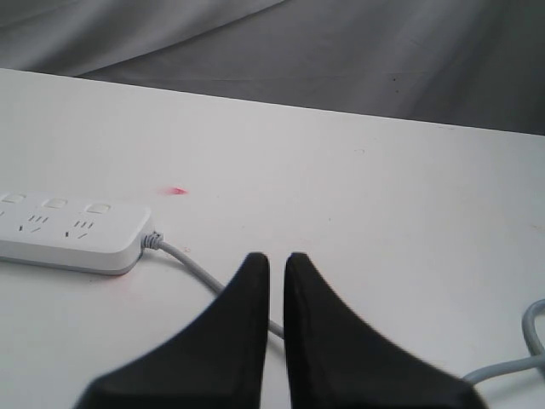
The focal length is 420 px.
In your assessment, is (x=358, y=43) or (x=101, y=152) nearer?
(x=101, y=152)

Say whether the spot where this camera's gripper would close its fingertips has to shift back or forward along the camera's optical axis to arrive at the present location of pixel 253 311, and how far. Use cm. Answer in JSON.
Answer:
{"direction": "back", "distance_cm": 3.7}

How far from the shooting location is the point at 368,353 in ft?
0.22

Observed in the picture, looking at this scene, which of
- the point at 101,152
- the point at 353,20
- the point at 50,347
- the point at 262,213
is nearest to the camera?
the point at 50,347

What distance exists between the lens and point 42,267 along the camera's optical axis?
365 mm

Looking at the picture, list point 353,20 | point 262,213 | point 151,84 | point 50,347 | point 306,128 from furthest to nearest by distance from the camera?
point 151,84 → point 353,20 → point 306,128 → point 262,213 → point 50,347

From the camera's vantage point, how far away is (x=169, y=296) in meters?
0.35

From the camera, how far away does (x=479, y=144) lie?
0.61 m

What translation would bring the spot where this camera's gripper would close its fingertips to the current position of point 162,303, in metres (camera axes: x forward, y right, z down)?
(0.220, -0.090, 0.060)

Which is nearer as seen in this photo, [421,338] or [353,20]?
[421,338]

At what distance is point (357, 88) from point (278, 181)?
78.5 centimetres

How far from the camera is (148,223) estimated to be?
391 mm

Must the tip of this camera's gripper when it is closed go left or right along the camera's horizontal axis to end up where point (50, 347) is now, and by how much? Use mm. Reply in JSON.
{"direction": "left", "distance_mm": 160}

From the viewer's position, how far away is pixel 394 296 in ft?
1.19

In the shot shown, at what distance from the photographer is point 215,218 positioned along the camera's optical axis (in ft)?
1.43

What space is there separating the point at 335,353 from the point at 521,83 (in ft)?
4.11

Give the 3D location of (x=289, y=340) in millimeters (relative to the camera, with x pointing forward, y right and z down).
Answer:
(105, 4, 38)

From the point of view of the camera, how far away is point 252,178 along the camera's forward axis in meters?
0.51

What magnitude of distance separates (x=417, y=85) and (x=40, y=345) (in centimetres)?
110.2

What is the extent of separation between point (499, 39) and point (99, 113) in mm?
970

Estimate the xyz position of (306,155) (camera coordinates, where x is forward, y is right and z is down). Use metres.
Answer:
(0.560, 0.047, -0.042)

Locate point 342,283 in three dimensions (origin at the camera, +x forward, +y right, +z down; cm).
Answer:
(37.3, 6.3, 8.5)

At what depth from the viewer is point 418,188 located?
1.666ft

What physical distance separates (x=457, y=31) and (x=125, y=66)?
0.93 metres

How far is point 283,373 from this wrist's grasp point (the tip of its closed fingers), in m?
0.20

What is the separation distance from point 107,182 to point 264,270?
1.382 feet

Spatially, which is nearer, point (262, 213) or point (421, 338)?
point (421, 338)
